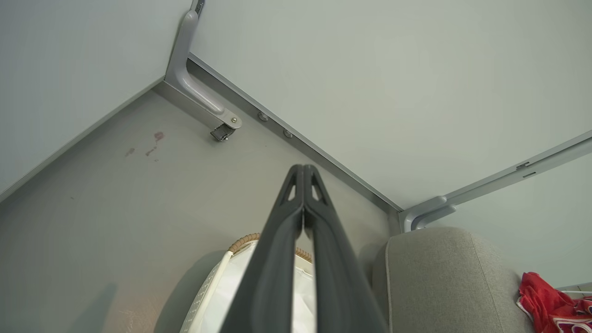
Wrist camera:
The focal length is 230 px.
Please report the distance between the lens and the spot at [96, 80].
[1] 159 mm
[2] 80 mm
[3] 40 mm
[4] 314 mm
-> 4
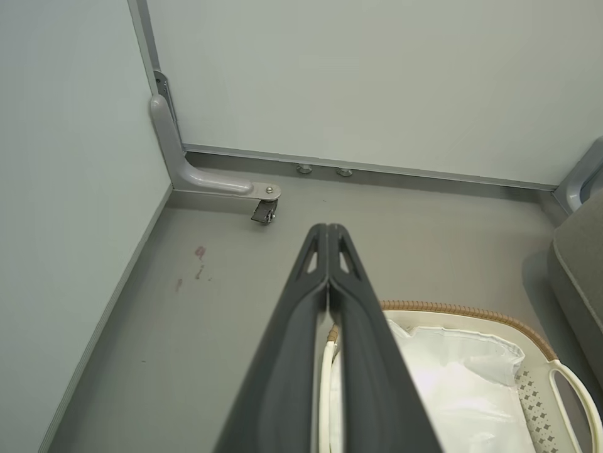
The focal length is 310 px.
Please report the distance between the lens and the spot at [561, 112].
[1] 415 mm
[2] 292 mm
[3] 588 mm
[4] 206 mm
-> 3
